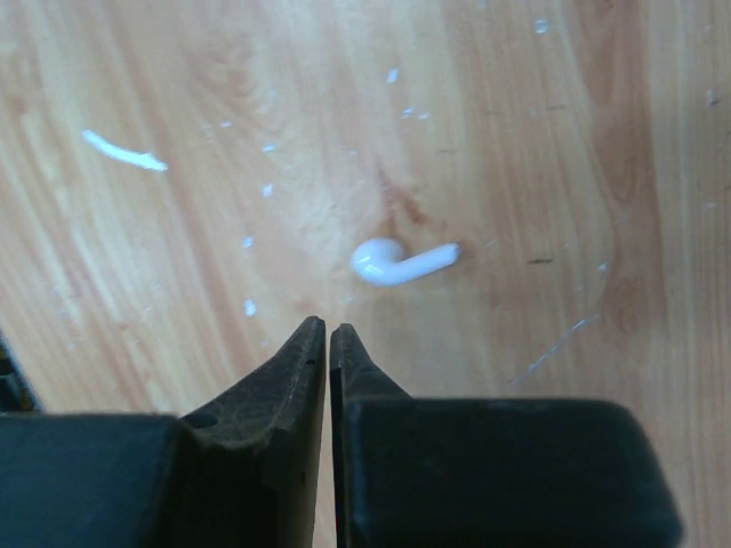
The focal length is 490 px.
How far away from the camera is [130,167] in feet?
0.57

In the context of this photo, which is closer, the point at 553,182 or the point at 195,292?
the point at 553,182

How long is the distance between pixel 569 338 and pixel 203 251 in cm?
12.9

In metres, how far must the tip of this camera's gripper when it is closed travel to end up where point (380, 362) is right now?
0.04

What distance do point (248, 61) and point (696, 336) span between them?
15.7 centimetres

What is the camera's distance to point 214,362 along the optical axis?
0.20m

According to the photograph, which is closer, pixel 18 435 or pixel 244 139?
pixel 18 435

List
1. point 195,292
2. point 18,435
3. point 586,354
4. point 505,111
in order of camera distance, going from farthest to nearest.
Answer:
1. point 195,292
2. point 586,354
3. point 505,111
4. point 18,435

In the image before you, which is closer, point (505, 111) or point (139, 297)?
point (505, 111)

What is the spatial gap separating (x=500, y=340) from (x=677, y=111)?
0.08 meters

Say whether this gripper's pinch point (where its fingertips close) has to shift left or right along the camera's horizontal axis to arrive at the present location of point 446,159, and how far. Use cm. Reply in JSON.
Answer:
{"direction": "right", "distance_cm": 3.5}

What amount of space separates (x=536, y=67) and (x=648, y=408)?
111mm

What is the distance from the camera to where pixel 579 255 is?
5.76 inches

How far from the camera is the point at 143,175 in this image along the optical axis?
173 millimetres

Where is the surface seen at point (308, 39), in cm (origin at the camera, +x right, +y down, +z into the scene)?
(-1.7, -6.8, 14.1)

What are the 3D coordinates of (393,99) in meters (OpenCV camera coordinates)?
(0.008, -0.051, 0.142)

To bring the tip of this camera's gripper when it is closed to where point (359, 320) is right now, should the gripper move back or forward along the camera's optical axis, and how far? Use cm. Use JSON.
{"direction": "forward", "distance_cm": 2.5}

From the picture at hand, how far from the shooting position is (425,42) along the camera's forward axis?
13.5cm

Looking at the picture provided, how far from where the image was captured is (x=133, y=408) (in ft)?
0.73

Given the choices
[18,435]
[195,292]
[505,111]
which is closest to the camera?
[18,435]

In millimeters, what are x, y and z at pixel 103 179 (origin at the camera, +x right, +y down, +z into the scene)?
(-98, -35, 178)

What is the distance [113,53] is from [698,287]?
0.20 m

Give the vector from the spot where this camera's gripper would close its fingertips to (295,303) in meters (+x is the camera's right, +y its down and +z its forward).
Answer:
(-0.014, -0.007, 0.029)

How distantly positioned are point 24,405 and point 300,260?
7.50 inches

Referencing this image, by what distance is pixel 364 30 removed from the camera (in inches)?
5.39

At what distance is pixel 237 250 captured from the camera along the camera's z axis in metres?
0.17

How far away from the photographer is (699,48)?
121 mm
